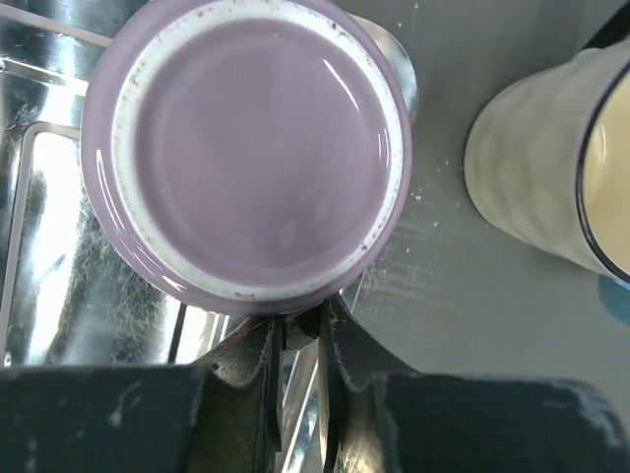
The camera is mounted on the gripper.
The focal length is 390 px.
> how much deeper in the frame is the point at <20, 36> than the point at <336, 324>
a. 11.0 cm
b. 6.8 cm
b
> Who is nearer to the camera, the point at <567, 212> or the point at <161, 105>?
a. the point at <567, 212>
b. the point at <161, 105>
b
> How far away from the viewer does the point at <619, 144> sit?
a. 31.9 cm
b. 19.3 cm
b
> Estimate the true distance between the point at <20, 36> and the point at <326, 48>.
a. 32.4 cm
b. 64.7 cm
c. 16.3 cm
c
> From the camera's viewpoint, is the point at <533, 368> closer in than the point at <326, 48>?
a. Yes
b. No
b
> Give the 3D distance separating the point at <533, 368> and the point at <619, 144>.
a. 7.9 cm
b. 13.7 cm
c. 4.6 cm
b
